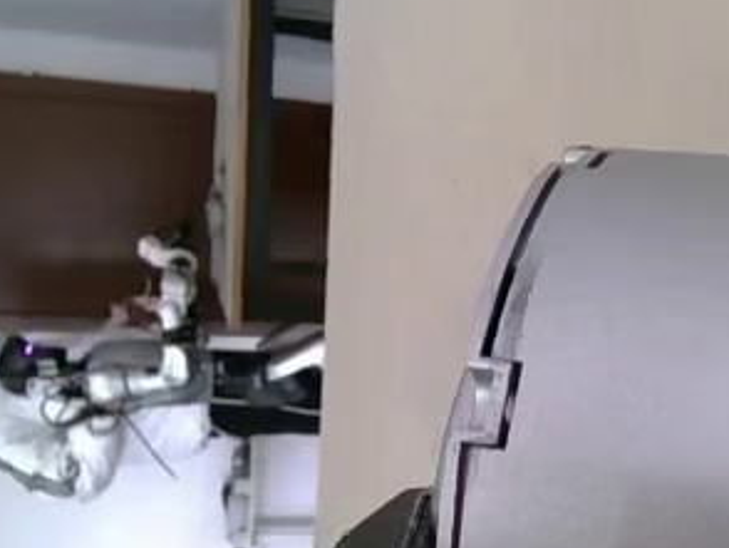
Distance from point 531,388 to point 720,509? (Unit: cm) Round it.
2 centimetres.
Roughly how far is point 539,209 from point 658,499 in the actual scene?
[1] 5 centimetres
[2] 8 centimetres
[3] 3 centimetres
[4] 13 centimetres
[3] 3 centimetres
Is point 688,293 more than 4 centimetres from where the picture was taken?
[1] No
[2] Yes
[2] Yes
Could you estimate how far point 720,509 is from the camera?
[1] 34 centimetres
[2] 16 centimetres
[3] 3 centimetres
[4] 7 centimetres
[4] 7 centimetres
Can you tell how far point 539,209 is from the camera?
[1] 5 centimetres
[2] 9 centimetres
[2] 9 centimetres
